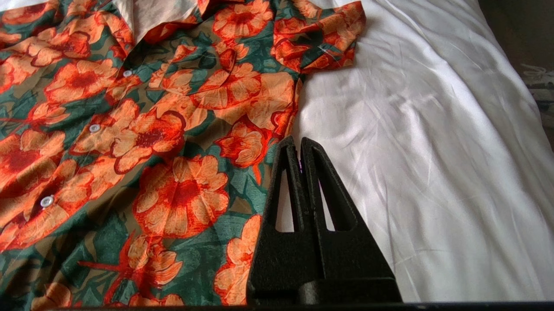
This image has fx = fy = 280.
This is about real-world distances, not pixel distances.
(1) Distance, the point at 231,72 to the point at 134,28?
Solution: Around 20.1cm
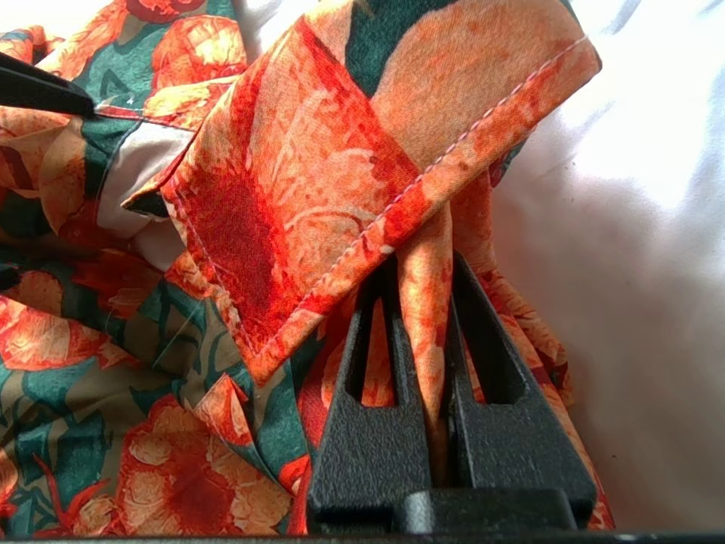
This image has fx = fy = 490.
(2) Distance, the point at 3,179 to the point at 632,129?
Solution: Around 27.5cm
